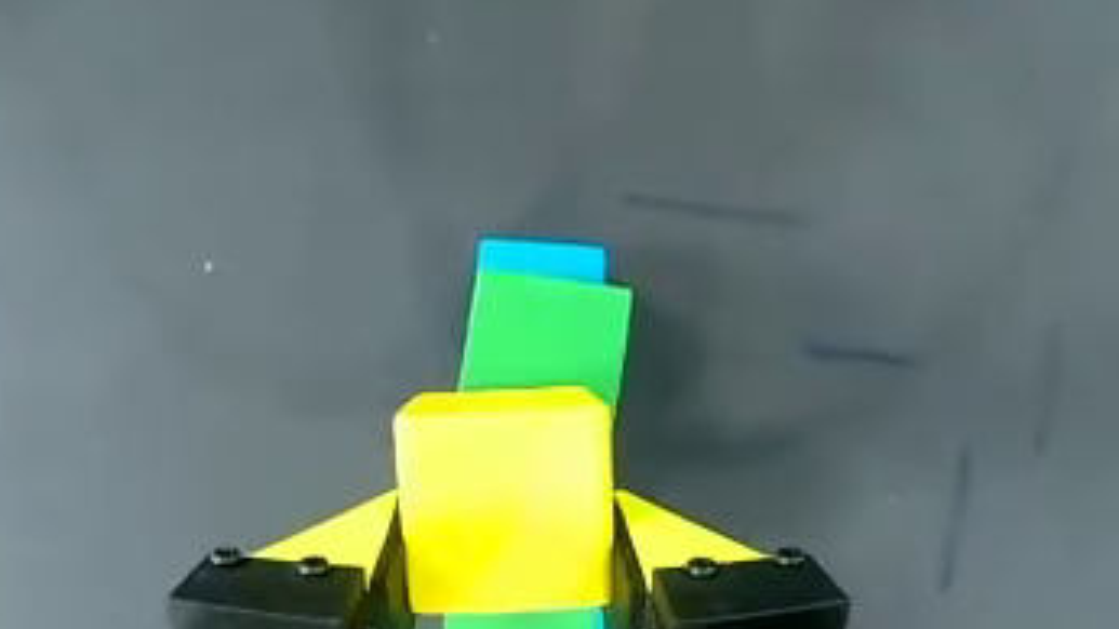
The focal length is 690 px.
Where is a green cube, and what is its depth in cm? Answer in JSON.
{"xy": [546, 332], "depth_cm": 12.9}
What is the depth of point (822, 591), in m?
0.066
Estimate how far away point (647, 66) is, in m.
0.196
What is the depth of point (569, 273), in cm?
15.7
